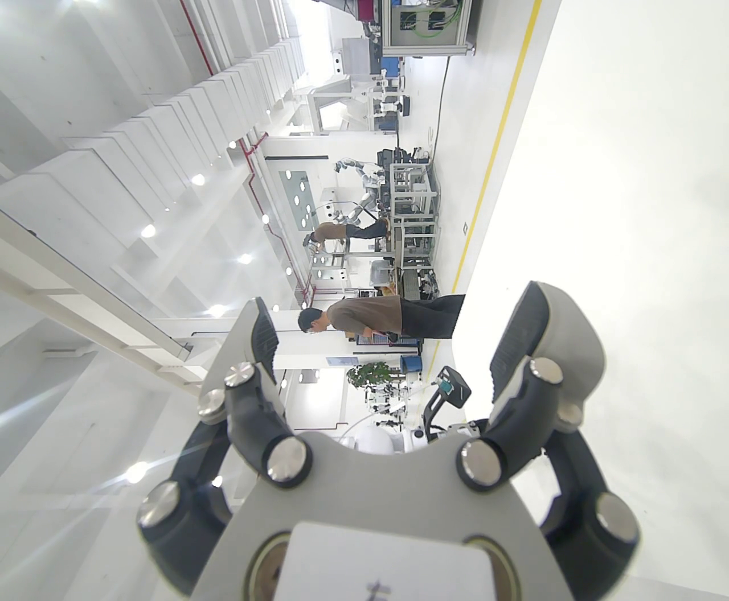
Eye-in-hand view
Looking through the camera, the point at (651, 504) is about 9.5 inches away.
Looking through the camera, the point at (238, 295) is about 197.7 inches away.
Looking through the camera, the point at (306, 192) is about 240.8 inches away.
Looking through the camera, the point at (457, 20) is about 92.2 inches away.
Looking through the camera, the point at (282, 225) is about 235.8 inches away.
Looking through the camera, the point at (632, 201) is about 10.3 inches away.
